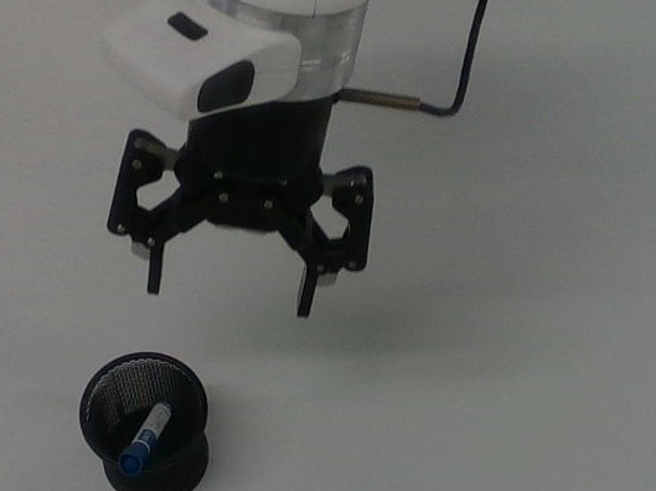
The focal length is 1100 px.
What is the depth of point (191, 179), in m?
0.611
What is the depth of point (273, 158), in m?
0.571
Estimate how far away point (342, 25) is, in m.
0.526
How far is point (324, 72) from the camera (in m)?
0.540
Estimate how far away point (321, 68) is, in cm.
53.7
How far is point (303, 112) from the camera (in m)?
0.557
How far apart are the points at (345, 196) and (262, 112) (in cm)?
8.9
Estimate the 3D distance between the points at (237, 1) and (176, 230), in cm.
15.4
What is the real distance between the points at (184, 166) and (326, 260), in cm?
10.3
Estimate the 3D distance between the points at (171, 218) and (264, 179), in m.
0.072
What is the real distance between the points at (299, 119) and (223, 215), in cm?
8.9
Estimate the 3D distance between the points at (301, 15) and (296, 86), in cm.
3.7
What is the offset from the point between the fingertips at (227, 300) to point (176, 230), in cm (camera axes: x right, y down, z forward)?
-2.5, -3.8, -5.5
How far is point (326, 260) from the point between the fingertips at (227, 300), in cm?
7.2
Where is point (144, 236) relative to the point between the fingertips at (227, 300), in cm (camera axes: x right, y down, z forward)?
-4.5, -3.6, -4.5
